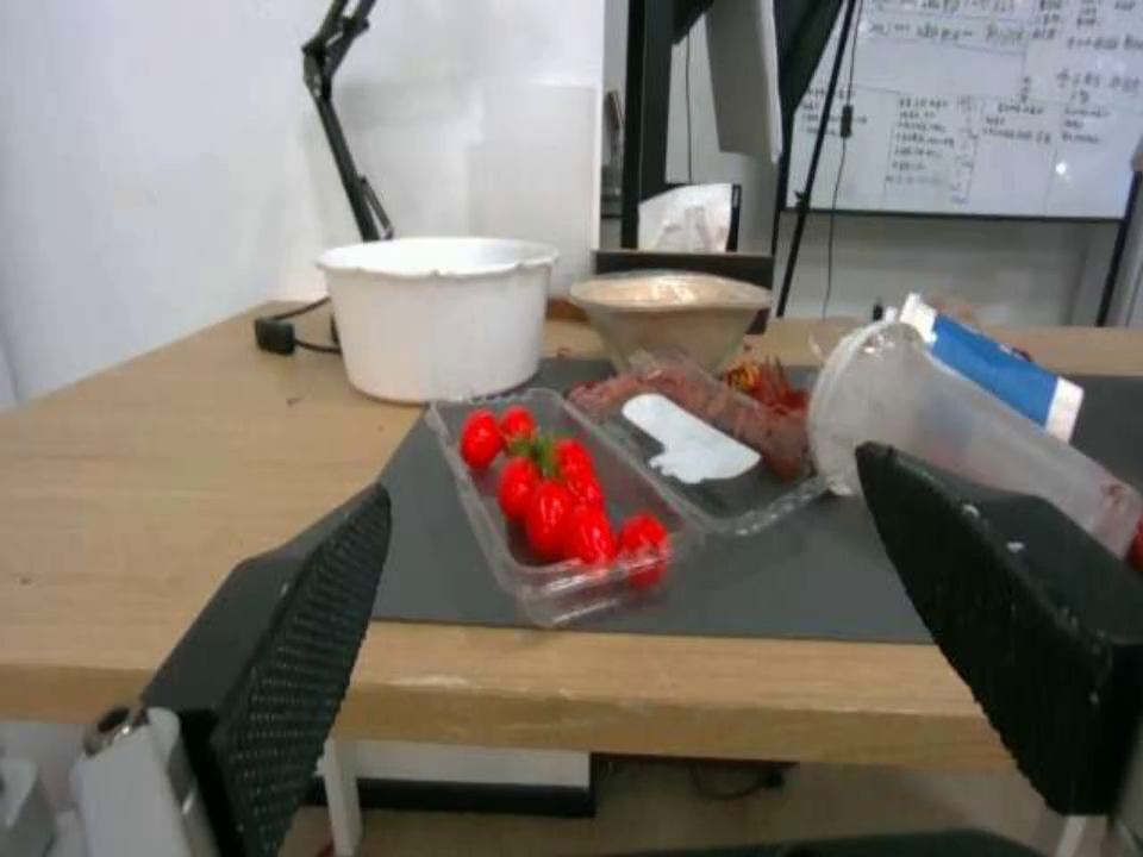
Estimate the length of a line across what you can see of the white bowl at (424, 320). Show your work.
Physical size ≈ 18.0 cm
Opposite edges: (335, 320), (544, 320)
Size in pixels = 544 - 335 = 209 px
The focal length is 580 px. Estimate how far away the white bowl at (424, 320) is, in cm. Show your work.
Depth = focal length × physical size / size in pixels = 580 × 18.0 / 209 = 50.0 cm
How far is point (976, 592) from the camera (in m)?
0.087
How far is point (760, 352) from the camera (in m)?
0.669
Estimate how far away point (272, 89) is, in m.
0.773
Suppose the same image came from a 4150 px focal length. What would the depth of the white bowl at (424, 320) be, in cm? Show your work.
Depth = focal length × physical size / size in pixels = 4150 × 18.0 / 209 = 357.4 cm
